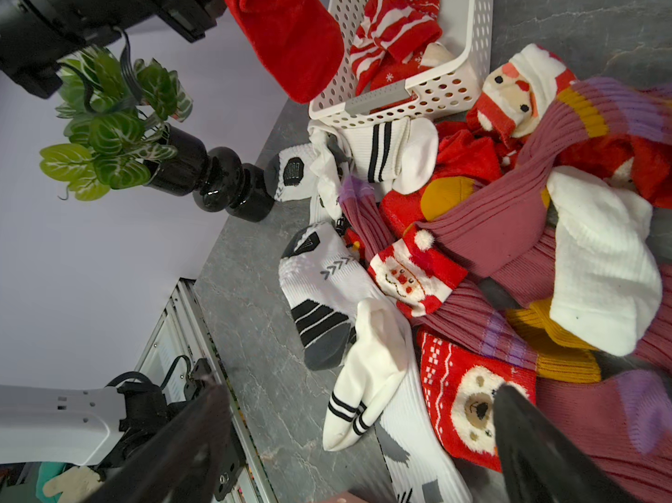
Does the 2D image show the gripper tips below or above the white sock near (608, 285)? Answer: Below
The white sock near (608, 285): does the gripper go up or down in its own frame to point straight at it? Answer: Down
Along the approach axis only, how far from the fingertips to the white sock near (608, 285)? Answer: 11.0 cm
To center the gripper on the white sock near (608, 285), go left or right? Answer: Right
